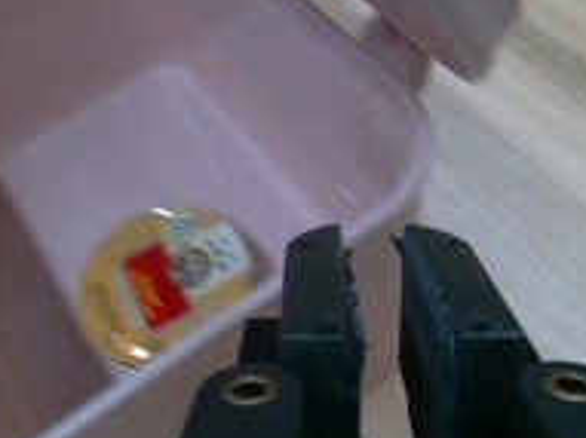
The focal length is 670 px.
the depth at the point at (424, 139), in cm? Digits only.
15.0
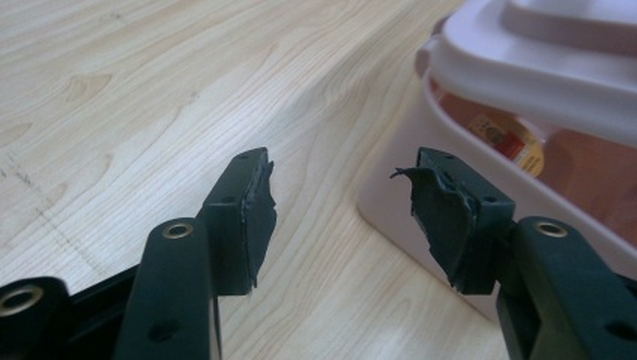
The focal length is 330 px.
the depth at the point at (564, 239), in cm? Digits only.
6.7
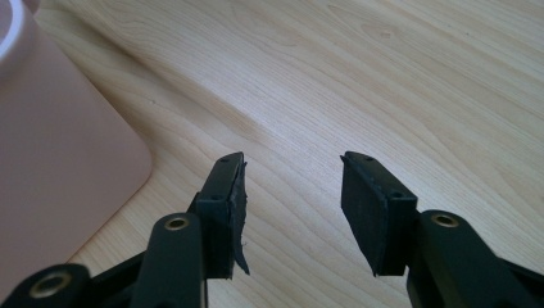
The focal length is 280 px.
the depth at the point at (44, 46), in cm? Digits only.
9.7
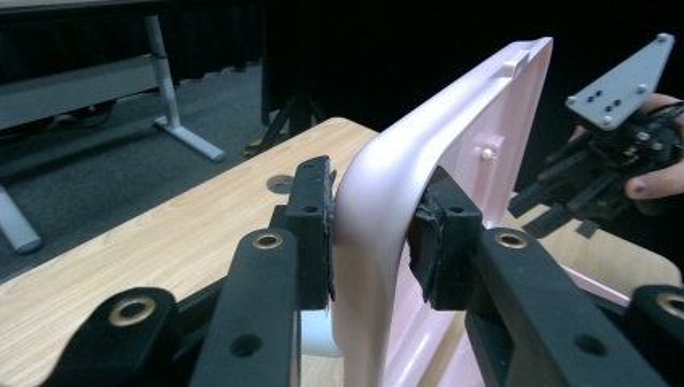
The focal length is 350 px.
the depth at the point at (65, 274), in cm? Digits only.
36.9
